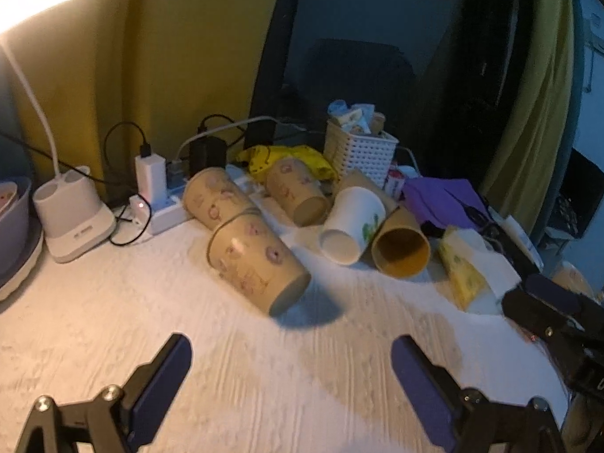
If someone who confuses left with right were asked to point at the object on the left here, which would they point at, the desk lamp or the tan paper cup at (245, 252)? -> the tan paper cup
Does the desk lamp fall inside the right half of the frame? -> no
